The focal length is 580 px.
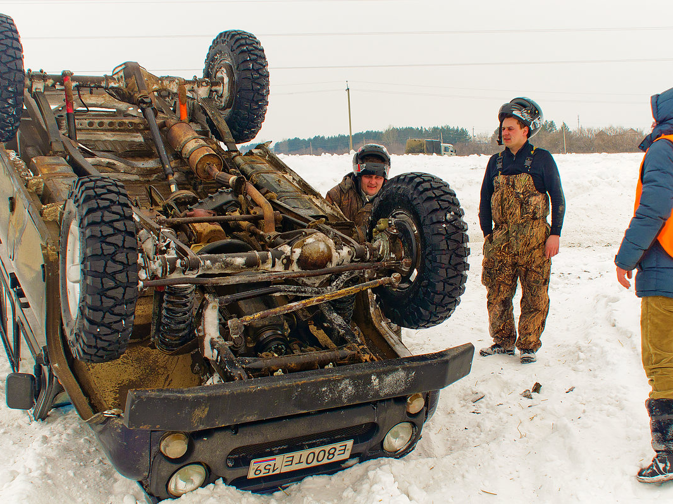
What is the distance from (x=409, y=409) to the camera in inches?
123

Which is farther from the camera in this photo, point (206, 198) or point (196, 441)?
point (206, 198)

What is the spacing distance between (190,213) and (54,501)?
1.89m

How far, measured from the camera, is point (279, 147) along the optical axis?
3551 centimetres

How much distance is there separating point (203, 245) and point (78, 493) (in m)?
1.58

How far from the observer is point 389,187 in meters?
3.86

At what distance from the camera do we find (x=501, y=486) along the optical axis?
3.02 m

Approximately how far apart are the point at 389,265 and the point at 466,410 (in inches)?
46.2

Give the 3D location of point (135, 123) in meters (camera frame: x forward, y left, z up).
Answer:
(5.13, 1.77, 1.13)

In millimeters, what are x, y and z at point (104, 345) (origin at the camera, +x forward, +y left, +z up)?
(2699, 1074, -434)

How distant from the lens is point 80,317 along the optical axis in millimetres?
2680

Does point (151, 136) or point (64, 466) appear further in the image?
point (151, 136)

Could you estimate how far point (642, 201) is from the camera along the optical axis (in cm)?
282

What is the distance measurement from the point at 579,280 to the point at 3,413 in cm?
569

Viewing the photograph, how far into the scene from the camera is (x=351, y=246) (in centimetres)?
366

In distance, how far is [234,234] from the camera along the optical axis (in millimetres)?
4195

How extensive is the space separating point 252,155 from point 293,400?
3.20 metres

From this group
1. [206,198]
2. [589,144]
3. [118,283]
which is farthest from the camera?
[589,144]

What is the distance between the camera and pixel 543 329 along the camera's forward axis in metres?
4.66

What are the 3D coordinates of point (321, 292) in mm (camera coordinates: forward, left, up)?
(3475, 93, -241)

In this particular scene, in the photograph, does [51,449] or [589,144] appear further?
[589,144]

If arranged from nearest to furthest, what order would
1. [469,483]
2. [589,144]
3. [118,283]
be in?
[118,283] < [469,483] < [589,144]

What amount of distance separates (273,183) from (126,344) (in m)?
2.22
